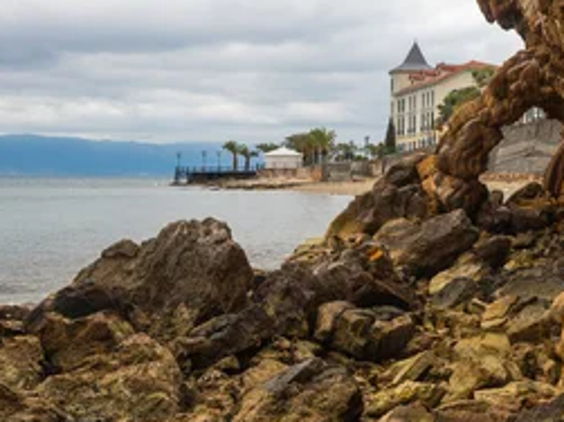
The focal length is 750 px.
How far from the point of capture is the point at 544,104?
103 feet

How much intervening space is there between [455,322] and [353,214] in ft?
58.2

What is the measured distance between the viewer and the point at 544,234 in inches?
1087

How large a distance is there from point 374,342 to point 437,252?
10.7 m

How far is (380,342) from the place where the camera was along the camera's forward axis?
15.0m

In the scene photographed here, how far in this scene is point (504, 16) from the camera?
3016cm

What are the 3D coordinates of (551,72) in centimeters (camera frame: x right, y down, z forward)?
(953, -489, 2599)

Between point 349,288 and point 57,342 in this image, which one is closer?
point 57,342

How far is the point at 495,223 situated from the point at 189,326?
54.3 ft

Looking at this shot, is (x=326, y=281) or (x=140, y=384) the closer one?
(x=140, y=384)

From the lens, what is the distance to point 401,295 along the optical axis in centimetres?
1947

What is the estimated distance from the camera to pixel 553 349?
12897mm

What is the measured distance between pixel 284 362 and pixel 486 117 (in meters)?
21.5

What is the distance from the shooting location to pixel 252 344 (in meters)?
15.7

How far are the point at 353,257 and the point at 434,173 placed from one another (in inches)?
633

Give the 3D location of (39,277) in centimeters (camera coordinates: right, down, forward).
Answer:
(-1139, 326, 3799)

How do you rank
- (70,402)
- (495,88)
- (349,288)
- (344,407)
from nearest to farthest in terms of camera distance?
(344,407) → (70,402) → (349,288) → (495,88)

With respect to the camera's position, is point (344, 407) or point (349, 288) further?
point (349, 288)

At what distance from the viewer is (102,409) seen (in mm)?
12257

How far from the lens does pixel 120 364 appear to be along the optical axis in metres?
13.5

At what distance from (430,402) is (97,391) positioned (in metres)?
5.38

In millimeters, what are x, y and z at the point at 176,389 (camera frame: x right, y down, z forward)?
(-1713, 2977, 12705)

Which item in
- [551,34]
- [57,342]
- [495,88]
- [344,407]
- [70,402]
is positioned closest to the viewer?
[344,407]
